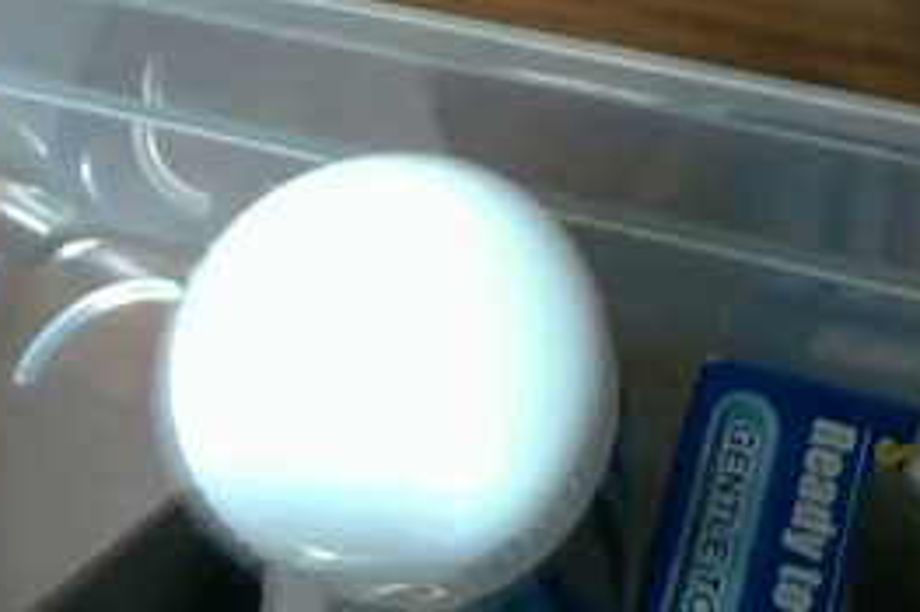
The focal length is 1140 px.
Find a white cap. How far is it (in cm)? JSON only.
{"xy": [393, 410], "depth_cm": 6.7}
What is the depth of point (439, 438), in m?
0.07
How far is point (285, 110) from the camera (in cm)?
12.2
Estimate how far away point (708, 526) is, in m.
0.14
